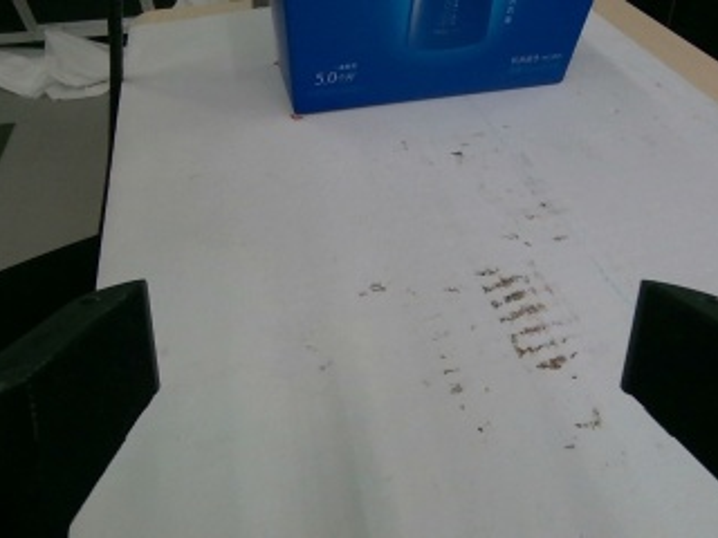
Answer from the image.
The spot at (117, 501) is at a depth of 21.2 centimetres.
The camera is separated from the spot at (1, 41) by 169.3 centimetres.
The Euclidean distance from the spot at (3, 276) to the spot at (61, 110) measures 135.8 centimetres.
